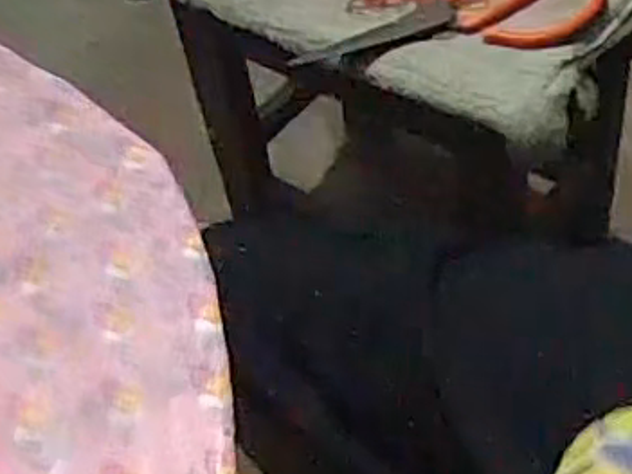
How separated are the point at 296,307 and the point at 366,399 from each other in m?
0.084

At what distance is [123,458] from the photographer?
392 millimetres

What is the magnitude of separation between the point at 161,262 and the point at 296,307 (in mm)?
305

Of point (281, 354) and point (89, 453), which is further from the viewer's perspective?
point (281, 354)

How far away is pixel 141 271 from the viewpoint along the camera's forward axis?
445mm

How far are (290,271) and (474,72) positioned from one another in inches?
8.73

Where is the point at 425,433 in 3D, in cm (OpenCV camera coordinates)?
(7.9, 14.0, 72.9)

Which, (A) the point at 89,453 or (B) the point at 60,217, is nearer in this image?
(A) the point at 89,453

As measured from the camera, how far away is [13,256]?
1.510ft

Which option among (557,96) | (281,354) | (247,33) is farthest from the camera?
(281,354)

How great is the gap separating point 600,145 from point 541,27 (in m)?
0.081

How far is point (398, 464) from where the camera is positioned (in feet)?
2.410

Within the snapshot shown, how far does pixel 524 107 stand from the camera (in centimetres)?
58.9

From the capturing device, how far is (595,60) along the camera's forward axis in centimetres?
60.5

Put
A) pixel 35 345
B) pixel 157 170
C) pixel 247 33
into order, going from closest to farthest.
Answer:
1. pixel 35 345
2. pixel 157 170
3. pixel 247 33

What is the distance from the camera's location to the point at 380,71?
61.3cm

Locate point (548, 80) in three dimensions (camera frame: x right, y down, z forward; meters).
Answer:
(0.140, -0.094, 0.595)

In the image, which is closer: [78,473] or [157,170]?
[78,473]

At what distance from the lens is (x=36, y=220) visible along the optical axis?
18.52 inches

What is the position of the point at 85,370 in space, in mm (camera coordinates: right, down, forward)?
(-91, 53, 417)

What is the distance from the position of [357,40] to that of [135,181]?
8.22 inches

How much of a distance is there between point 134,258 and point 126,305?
0.078 feet

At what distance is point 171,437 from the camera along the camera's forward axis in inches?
15.56
